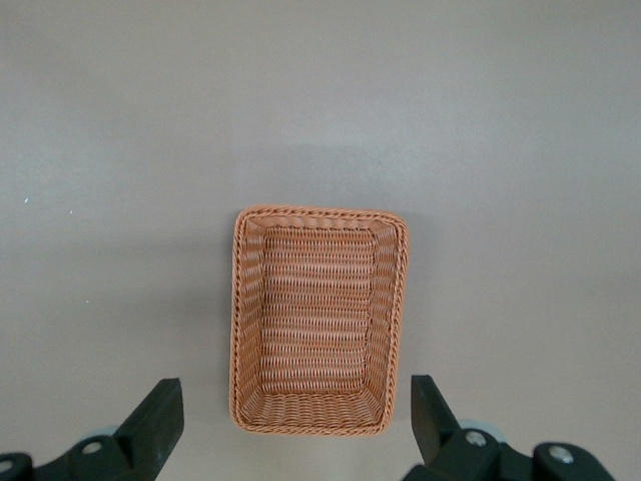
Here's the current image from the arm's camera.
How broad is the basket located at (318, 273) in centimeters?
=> 24.1 cm
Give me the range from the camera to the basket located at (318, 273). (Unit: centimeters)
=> 60.3 cm
